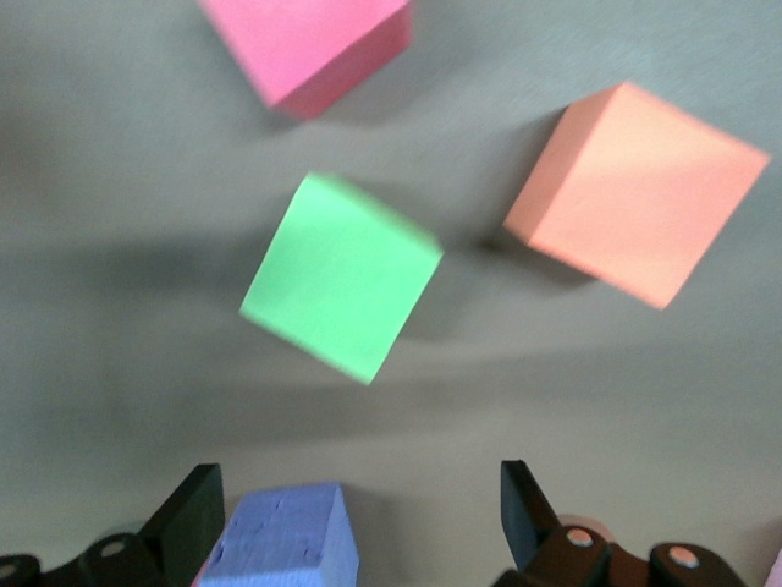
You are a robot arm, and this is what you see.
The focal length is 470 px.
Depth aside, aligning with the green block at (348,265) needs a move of 6mm to the left and 69mm up.
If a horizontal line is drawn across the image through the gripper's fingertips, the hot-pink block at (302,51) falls above it.
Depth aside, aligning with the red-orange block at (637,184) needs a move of 98mm to the right and 98mm up.
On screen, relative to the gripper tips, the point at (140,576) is lower.
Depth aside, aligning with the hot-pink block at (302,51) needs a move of 20mm to the left and 142mm up.
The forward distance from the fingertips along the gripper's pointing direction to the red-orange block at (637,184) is 14mm.
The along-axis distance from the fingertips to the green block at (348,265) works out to 23mm.
